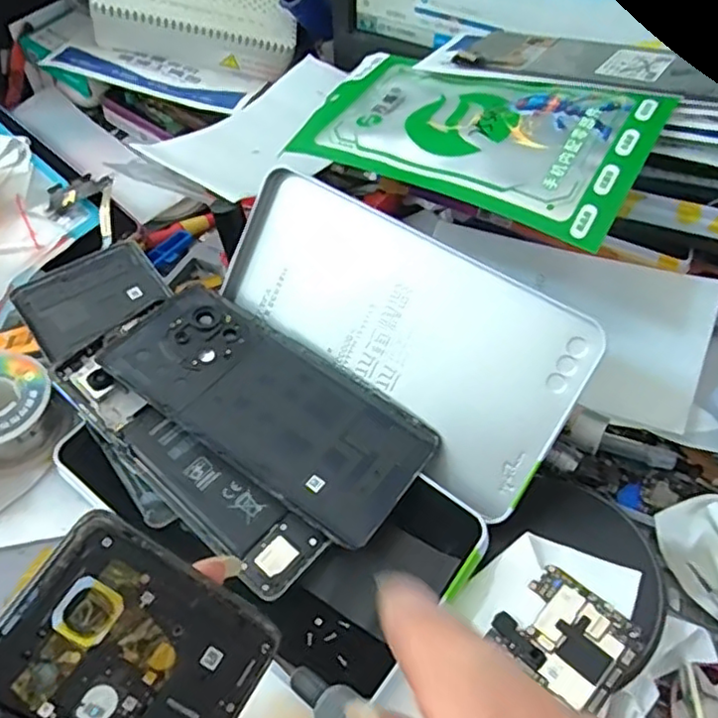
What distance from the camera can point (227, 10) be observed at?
454mm

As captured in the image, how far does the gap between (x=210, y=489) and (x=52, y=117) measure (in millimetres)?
354

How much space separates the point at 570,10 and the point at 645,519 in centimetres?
28.7

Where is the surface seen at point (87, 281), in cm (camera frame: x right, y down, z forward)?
(-15.1, -4.3, 35.1)

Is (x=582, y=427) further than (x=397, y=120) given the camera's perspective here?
No

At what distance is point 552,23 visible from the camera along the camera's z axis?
1.229ft

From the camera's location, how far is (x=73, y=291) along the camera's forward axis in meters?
0.35

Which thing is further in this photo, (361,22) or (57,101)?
(57,101)

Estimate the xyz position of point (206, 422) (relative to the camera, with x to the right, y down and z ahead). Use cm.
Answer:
(-7.1, 3.0, 29.5)

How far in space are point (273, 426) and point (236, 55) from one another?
31.3cm

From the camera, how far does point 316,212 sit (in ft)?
1.09

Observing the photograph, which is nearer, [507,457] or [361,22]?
[507,457]

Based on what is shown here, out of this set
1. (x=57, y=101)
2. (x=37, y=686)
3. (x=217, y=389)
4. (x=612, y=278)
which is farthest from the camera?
(x=57, y=101)

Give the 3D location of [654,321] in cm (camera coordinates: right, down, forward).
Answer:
(15.3, -1.9, 32.7)

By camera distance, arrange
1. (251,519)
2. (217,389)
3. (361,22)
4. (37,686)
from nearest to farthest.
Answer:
(37,686), (251,519), (217,389), (361,22)

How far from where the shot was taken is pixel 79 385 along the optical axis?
308 millimetres

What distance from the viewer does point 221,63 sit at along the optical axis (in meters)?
0.47

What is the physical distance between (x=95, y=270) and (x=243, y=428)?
0.14 m

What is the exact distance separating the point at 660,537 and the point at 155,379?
25.3 centimetres

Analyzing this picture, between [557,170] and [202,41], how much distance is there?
11.88 inches

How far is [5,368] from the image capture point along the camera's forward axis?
0.32 m

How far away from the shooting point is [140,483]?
0.959 ft

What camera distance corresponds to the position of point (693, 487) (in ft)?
1.03
